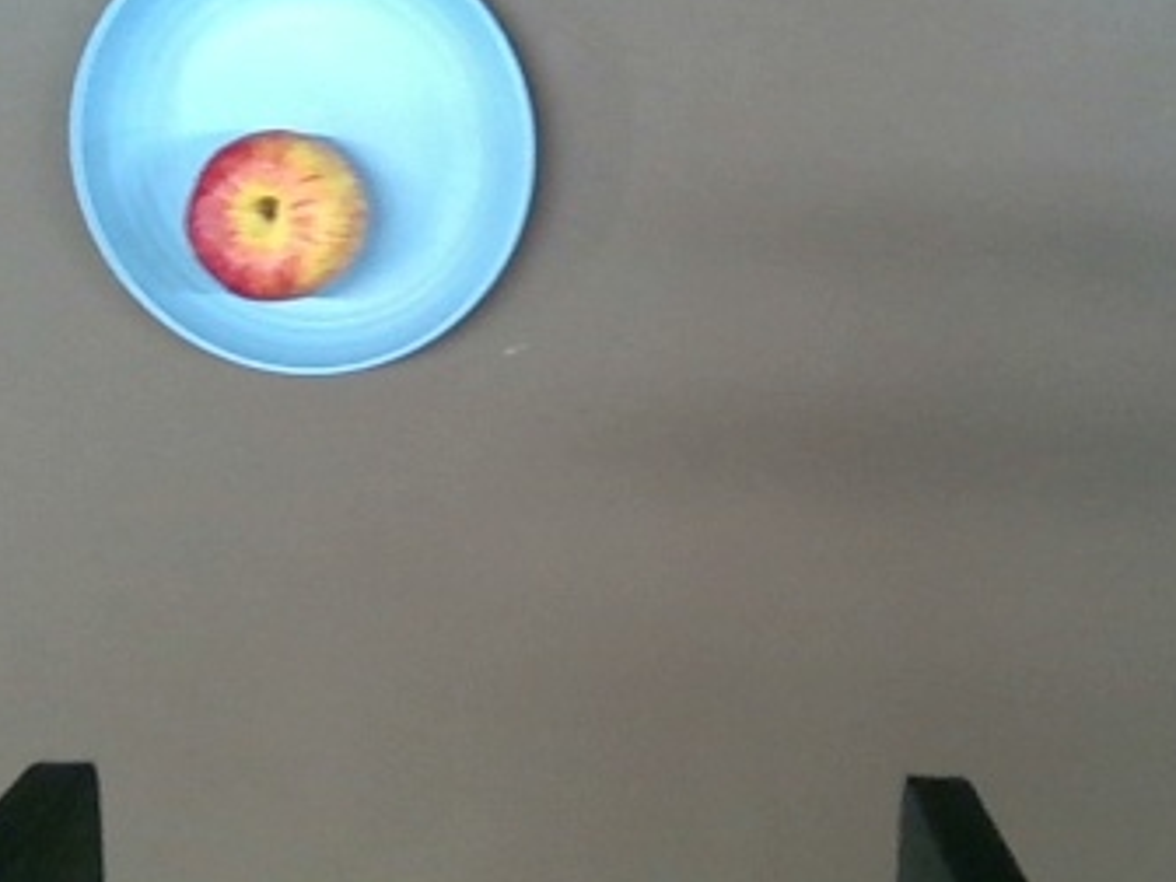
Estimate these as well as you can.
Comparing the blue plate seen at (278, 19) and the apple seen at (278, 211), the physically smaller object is the apple.
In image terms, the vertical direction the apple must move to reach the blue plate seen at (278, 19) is up.
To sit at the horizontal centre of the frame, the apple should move right.
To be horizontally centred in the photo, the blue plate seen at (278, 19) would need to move right.
